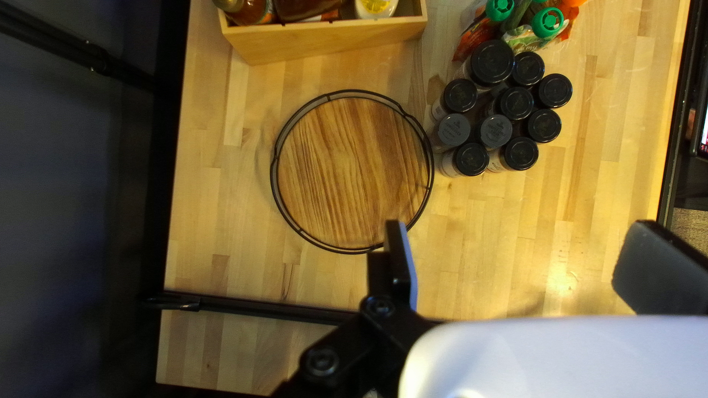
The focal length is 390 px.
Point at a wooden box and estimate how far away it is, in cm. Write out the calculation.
Location: (266, 43)
Edges: (226, 38), (425, 27)
Size in pixels = √((425 − 226)² + (38 − 27)²) = 199 px
True size ≈ 27.6 cm
Distance from the camera = focal length × true size / size in pixels = 390 × 27.6 / 199 = 54.1 cm
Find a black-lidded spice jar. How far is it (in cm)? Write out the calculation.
Location: (465, 159)
Edges: (462, 145), (464, 175)
Size in pixels = √((464 − 462)² + (175 − 145)²) = 30 px
True size ≈ 3.9 cm
Distance from the camera = focal length × true size / size in pixels = 390 × 3.9 / 30 = 50.7 cm
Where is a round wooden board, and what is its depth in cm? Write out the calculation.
Location: (352, 173)
Edges: (283, 215), (418, 132)
Size in pixels = √((418 − 283)² + (215 − 132)²) = 158 px
True size ≈ 23.9 cm
Distance from the camera = focal length × true size / size in pixels = 390 × 23.9 / 158 = 59.0 cm
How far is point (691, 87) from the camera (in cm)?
58.7
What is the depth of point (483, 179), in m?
0.61
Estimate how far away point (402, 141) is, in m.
0.58
